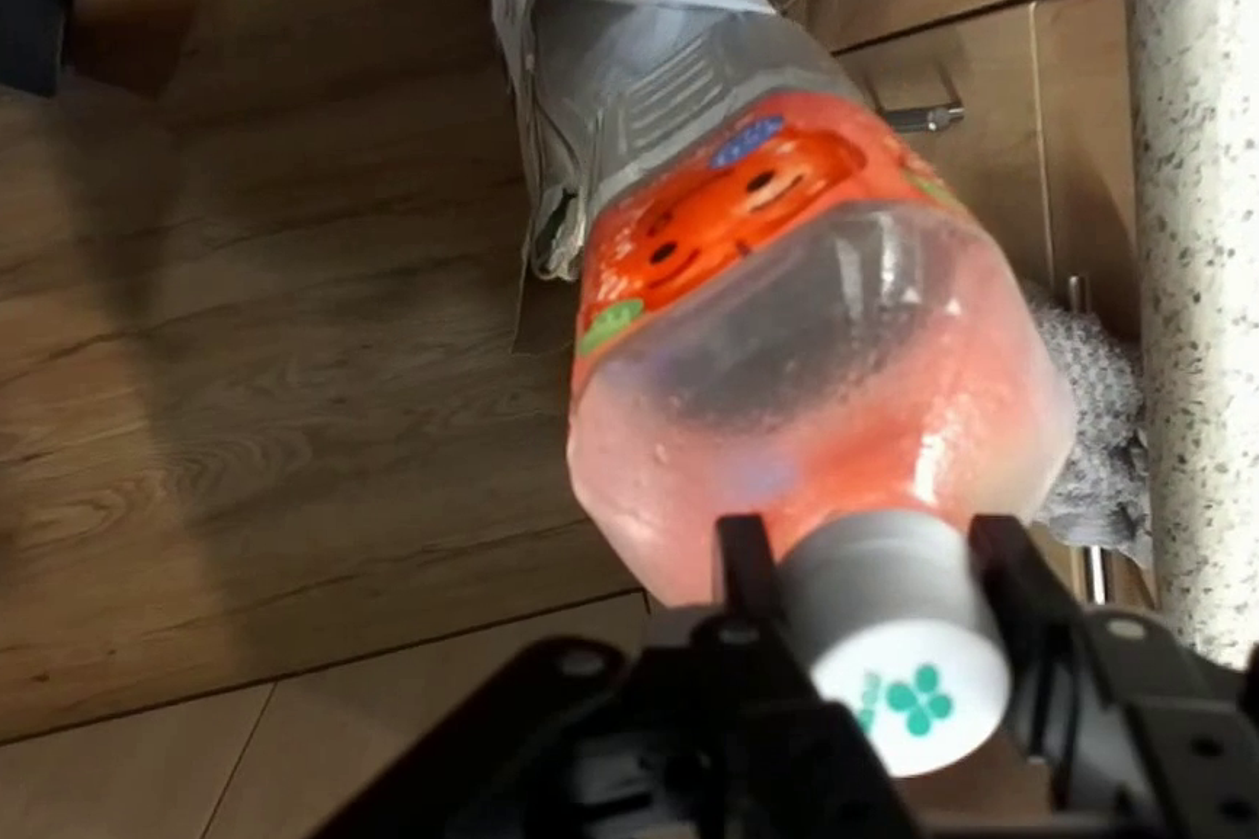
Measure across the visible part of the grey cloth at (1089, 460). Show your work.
Physical size ≈ 10.1 cm
Opposite edges: (1081, 312), (1095, 545)
Size in the image = sqrt((1095 - 1081)^2 + (545 - 312)^2) = 233 px
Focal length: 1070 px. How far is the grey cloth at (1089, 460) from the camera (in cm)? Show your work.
Distance from the camera = focal length * physical size / size in the image = 1070 * 10.1 / 233 = 46.4 cm
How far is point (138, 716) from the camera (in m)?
1.131
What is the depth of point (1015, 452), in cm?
18.5
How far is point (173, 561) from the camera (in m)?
1.176
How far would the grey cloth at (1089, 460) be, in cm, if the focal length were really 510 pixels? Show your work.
Distance from the camera = focal length * physical size / size in the image = 510 * 10.1 / 233 = 22.1 cm
